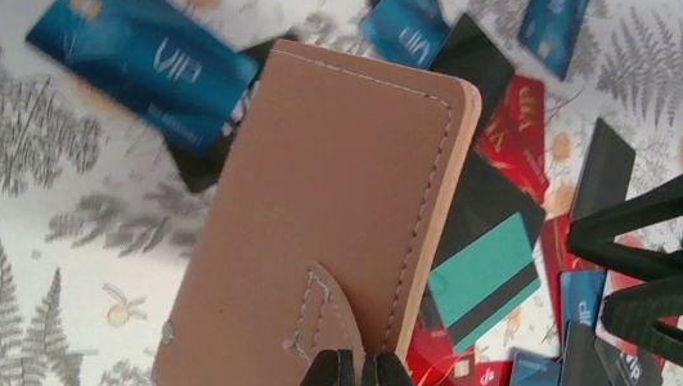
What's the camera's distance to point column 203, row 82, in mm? Roughly 257 millimeters.
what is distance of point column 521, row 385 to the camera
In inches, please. Roughly 13.8 inches.
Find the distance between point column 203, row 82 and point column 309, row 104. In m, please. Roughly 0.139 meters.
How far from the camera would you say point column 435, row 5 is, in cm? Roughly 33.1 centimeters.
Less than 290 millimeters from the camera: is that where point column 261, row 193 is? Yes.
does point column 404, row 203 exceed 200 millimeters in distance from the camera No.
